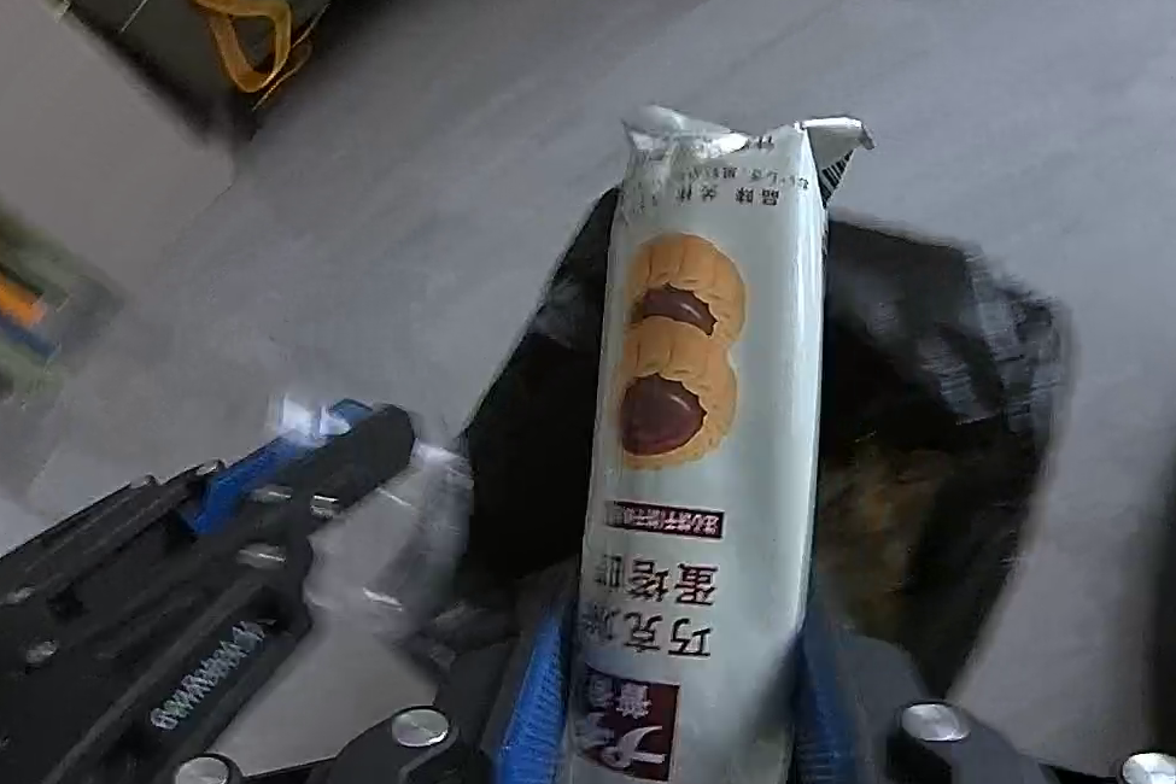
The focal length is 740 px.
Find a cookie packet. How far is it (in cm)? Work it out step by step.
Position in the image: (712, 332)
Edges: (588, 507), (811, 528)
Size in pixels = √((811 − 588)² + (528 − 507)²) = 224 px
Physical size ≈ 3.3 cm
Depth = focal length × physical size ÷ size in pixels = 740 × 3.3 ÷ 224 = 10.9 cm
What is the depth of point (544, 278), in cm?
78.3
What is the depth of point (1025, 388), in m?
0.33
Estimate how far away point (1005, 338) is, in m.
0.34
